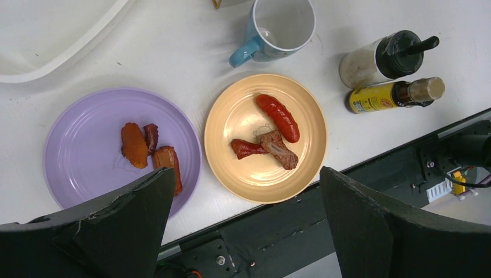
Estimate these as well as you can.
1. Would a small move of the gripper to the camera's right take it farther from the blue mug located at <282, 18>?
No.
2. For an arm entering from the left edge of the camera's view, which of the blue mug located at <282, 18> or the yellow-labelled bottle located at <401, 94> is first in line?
The blue mug.
